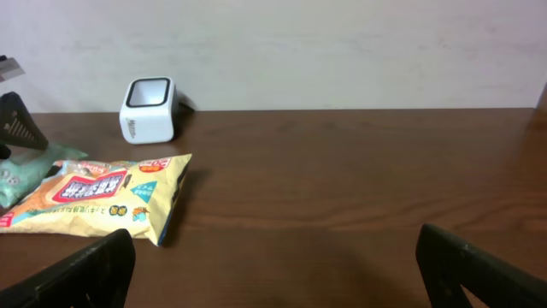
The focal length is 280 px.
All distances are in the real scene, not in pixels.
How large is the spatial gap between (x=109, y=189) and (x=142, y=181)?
0.04 metres

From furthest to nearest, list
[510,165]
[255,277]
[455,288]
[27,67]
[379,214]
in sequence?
1. [27,67]
2. [510,165]
3. [379,214]
4. [255,277]
5. [455,288]

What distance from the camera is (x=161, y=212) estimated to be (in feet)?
1.00

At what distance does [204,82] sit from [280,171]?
0.948 feet

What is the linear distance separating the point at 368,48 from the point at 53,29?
617 mm

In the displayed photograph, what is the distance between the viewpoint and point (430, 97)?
1.920 ft

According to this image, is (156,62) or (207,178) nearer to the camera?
(207,178)

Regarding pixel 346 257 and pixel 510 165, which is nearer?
pixel 346 257

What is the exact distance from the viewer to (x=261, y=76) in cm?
57.2

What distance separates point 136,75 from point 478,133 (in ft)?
2.20

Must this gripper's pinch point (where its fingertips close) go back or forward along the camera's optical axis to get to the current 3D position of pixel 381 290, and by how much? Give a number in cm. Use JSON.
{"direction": "forward", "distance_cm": 15.4}

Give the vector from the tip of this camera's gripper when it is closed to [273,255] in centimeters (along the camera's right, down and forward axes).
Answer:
(0.3, 7.1, 19.1)

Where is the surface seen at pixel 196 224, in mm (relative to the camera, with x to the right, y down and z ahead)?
(-89, 85, 327)

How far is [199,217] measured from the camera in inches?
13.27

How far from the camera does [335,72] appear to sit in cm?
56.3

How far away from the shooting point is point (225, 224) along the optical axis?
1.067ft

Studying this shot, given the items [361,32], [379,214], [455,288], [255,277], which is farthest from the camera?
[361,32]

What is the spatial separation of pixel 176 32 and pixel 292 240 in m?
0.45

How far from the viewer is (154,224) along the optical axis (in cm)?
28.9

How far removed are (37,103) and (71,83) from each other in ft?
0.35

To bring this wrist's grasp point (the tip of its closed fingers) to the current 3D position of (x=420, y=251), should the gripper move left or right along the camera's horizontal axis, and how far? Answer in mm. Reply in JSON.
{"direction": "right", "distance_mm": 51}

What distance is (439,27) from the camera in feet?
1.69

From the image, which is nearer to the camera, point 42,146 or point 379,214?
point 379,214

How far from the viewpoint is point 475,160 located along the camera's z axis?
42.0 cm

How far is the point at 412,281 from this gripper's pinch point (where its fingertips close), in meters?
0.22

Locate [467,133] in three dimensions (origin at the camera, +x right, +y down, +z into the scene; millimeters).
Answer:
(354, -36, 495)

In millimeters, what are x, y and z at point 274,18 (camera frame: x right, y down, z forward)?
(7, -250, 514)
